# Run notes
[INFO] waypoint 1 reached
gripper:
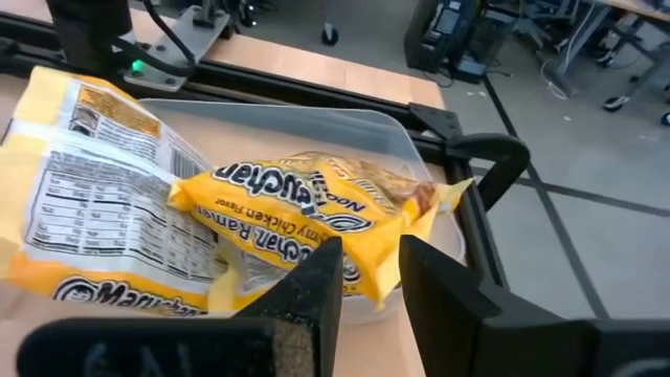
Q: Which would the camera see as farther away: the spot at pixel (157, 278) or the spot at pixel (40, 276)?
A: the spot at pixel (157, 278)
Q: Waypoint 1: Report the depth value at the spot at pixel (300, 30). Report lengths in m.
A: approx. 2.430 metres
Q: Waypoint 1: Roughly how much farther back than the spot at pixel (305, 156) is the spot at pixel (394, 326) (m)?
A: approx. 0.037 metres
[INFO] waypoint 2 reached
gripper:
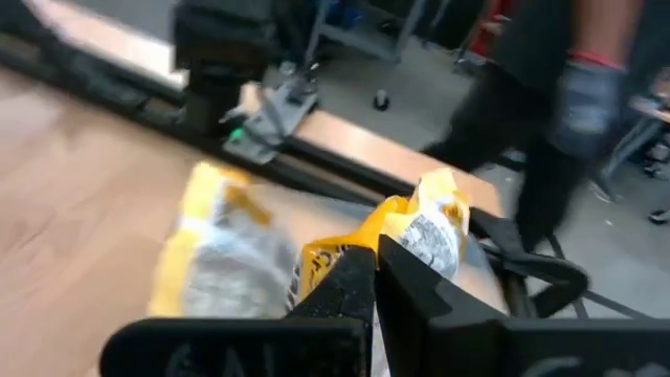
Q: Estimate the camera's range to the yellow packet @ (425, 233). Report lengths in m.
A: approx. 0.132 metres
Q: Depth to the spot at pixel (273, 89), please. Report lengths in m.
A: approx. 0.467 metres
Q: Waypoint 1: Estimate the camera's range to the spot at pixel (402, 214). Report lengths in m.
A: approx. 0.153 metres
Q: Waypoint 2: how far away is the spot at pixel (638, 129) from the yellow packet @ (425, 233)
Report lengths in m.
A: approx. 3.578 metres
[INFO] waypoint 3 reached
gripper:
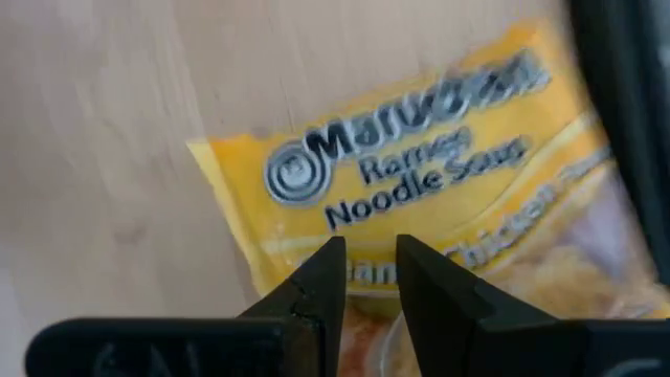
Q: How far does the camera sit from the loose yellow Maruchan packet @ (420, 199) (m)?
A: approx. 0.109 metres
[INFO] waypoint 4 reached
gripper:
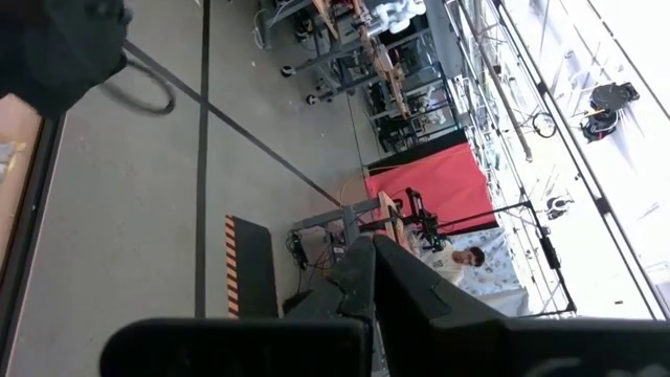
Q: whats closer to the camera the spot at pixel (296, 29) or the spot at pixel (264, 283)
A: the spot at pixel (264, 283)
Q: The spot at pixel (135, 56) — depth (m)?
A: approx. 1.809 metres
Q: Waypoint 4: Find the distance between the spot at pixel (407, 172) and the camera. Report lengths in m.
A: approx. 4.784 metres
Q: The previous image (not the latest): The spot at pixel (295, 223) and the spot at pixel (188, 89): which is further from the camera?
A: the spot at pixel (188, 89)
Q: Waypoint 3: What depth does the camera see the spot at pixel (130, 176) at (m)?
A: approx. 0.140 metres
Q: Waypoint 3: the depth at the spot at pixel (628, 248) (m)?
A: approx. 0.112 metres
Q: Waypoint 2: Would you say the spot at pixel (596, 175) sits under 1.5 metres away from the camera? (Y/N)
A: N
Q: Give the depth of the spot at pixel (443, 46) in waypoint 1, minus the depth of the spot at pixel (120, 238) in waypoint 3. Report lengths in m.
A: 2.227 metres
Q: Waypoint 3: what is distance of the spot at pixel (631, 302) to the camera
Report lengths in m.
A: approx. 0.113 metres
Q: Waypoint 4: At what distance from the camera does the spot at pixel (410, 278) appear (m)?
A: approx. 0.073 metres
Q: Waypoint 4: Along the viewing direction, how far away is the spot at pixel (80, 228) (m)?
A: approx. 1.288 metres
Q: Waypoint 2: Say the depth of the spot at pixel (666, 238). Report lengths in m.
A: approx. 2.525 metres
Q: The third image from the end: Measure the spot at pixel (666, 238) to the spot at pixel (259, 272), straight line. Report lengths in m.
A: approx. 3.469 metres
